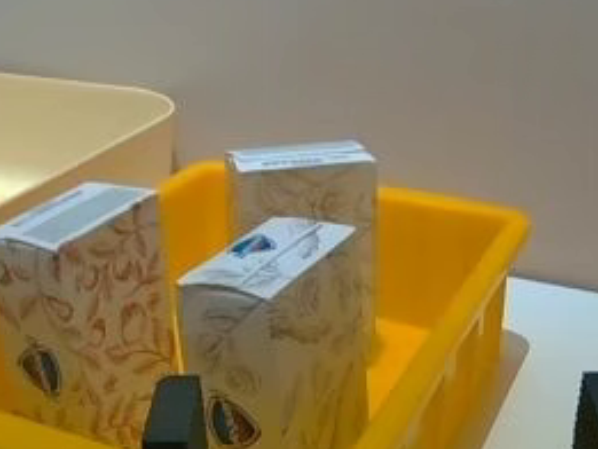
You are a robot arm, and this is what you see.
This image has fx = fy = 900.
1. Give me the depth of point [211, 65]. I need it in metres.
The depth is 0.563 m.
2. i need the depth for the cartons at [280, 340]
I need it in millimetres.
The depth is 275 mm.
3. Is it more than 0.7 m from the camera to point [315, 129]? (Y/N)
N
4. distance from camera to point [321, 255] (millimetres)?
Looks like 292 mm.
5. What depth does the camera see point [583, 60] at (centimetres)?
Estimated at 46.4 cm.
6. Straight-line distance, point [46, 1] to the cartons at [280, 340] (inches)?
My estimate is 16.0 in.
